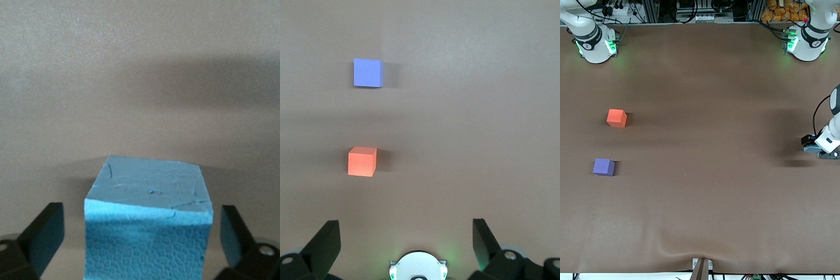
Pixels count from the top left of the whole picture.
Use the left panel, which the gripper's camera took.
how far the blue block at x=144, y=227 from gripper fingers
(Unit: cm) 5.2 cm
